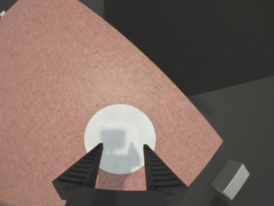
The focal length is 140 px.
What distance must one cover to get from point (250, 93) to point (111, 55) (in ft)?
6.48

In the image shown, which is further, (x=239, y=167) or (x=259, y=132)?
(x=259, y=132)

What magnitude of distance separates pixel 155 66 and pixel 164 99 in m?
0.09

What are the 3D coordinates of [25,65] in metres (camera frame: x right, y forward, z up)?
(-0.314, 0.297, 0.108)

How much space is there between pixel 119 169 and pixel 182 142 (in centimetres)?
17.8

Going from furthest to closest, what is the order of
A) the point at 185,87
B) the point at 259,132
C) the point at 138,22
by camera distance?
the point at 259,132
the point at 185,87
the point at 138,22

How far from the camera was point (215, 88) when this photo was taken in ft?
2.30

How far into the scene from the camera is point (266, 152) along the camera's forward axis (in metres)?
1.50

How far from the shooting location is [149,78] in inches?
13.77

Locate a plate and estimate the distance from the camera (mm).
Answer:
[120, 137], 323 mm

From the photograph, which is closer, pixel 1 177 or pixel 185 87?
pixel 1 177

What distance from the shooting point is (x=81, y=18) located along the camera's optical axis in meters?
0.33

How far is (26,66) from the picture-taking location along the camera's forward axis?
0.975ft

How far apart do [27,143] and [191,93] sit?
38.23 inches

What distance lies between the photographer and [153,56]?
95.4 centimetres

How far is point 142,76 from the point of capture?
34.7 centimetres

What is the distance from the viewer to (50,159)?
29.2cm

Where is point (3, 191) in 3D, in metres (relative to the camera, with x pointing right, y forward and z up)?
(-0.449, 0.244, -0.296)
